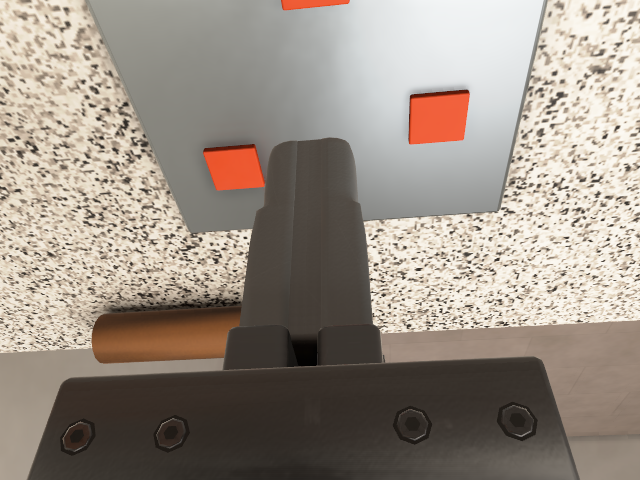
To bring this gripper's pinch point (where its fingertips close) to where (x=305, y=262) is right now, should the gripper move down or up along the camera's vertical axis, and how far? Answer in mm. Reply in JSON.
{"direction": "down", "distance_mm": 23}

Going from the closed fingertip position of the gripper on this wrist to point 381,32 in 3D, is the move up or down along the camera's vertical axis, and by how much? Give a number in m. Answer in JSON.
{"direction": "up", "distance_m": 0.065}

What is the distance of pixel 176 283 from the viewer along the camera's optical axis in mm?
348

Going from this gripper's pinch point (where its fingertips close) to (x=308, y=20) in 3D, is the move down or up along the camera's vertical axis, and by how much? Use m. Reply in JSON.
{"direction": "up", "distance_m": 0.068}

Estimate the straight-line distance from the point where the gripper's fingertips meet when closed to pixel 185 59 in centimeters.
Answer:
11.7

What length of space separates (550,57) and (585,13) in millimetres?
21

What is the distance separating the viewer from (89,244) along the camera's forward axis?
317 mm

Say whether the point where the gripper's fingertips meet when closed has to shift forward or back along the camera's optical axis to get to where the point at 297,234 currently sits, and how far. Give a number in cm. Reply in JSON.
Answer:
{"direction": "back", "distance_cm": 2.7}

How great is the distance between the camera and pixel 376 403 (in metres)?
0.067

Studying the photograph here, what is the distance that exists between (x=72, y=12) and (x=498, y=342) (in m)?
2.224

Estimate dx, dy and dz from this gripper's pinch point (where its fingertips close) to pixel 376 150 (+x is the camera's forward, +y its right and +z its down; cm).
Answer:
(12.1, 3.0, -2.5)

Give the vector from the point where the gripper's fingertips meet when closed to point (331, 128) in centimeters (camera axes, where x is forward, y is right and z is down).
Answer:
(11.2, 0.7, -3.4)

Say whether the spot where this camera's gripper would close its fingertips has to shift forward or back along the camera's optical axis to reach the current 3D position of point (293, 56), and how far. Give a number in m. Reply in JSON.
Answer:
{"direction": "forward", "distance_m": 0.084}

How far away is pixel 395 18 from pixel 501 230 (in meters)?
0.156

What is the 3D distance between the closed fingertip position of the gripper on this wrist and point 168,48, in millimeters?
119

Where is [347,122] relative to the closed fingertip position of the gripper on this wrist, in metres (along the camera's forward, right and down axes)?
(0.109, 0.015, -0.036)

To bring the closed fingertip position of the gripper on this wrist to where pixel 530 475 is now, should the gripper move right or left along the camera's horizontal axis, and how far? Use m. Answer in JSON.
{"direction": "right", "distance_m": 0.026}

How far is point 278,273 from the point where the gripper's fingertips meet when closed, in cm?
4.3

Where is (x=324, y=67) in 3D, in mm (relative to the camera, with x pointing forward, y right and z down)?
(217, 2, -74)

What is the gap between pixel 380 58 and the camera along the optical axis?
21.3 centimetres
